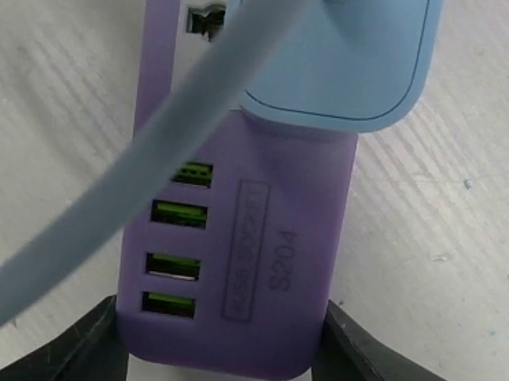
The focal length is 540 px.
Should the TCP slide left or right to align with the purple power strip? Right.
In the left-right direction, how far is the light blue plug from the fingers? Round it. Right by 2 cm.
